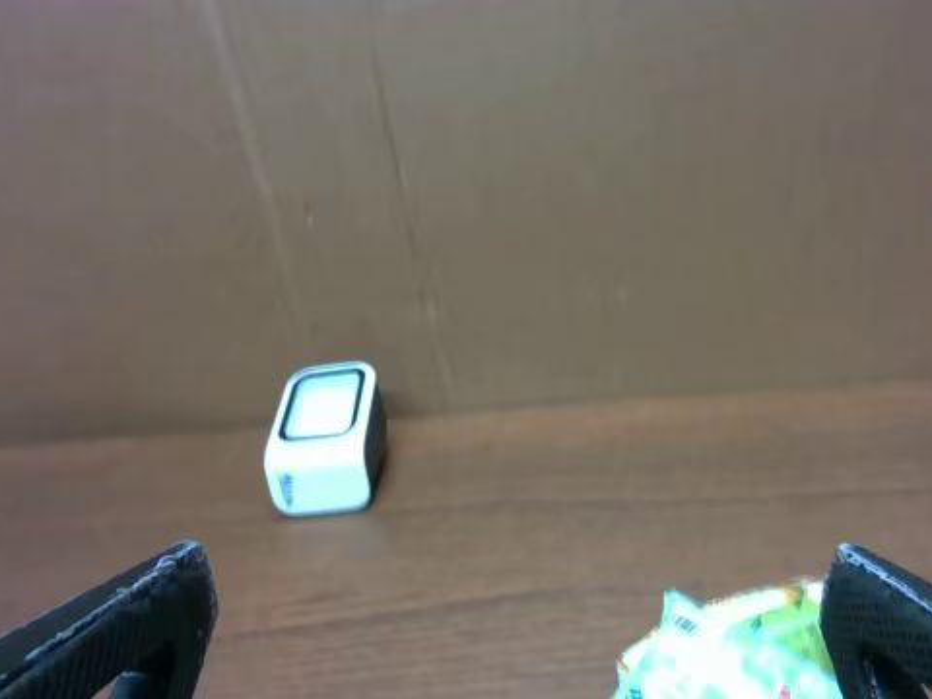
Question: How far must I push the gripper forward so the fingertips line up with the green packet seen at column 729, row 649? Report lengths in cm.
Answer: 13.9 centimetres

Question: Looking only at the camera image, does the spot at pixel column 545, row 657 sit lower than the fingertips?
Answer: yes

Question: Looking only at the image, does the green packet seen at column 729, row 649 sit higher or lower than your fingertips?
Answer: lower

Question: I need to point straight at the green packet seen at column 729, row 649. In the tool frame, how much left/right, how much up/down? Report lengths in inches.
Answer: right: 4.0 inches and down: 7.2 inches

